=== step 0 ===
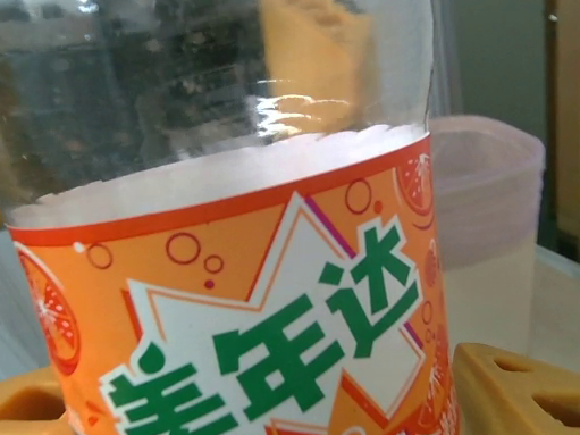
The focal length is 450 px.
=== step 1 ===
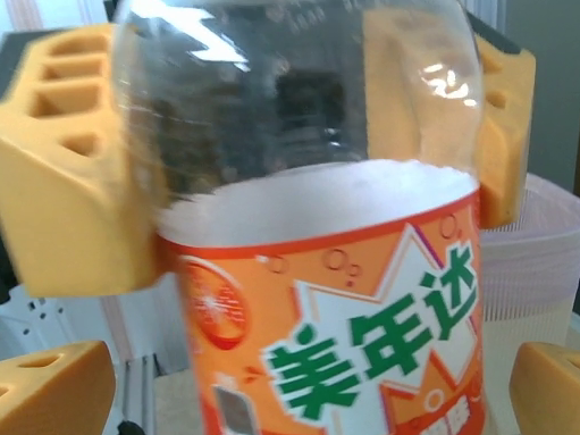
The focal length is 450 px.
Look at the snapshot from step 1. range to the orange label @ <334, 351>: 70 mm
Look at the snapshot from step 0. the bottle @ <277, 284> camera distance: 53 mm
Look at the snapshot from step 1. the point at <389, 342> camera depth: 71 mm
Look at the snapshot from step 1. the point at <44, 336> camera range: 424 mm
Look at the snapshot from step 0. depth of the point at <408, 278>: 61 mm
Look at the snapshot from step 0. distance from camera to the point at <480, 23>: 2289 mm
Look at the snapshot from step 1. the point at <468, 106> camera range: 71 mm
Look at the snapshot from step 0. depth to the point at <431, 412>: 62 mm
